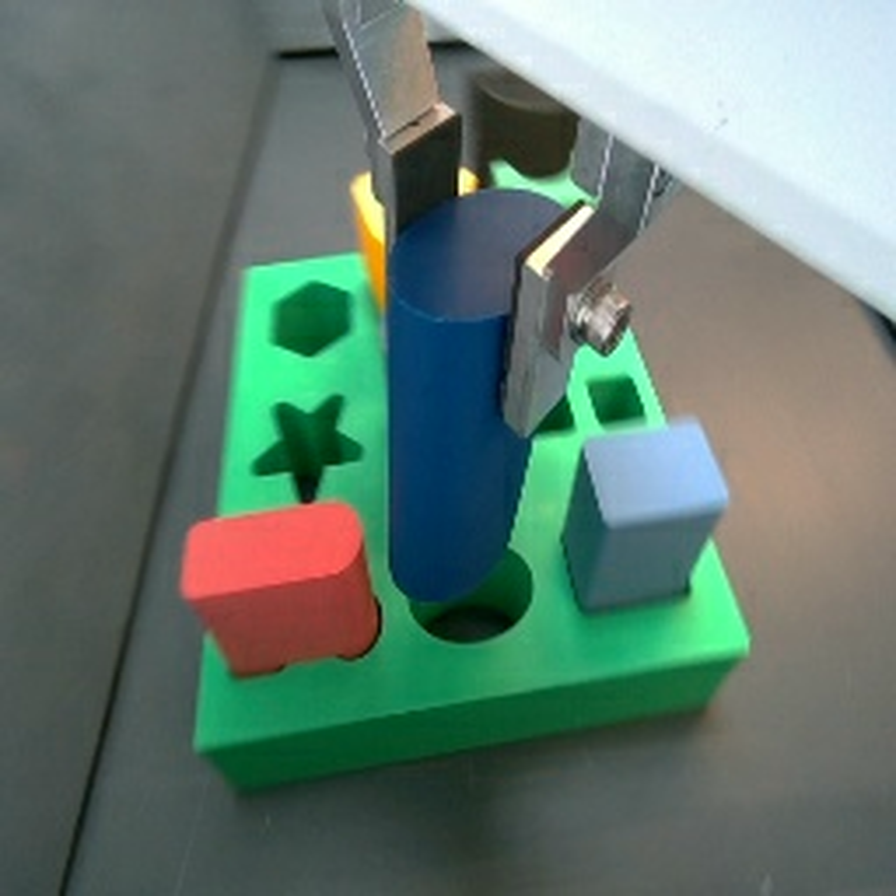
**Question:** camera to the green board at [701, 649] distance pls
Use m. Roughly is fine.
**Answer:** 0.23m

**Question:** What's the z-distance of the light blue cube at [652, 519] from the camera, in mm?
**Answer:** 200mm

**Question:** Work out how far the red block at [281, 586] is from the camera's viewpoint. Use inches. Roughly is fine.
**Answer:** 8in

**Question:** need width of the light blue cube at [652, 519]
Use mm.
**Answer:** 64mm

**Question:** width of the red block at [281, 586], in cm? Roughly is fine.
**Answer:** 6cm

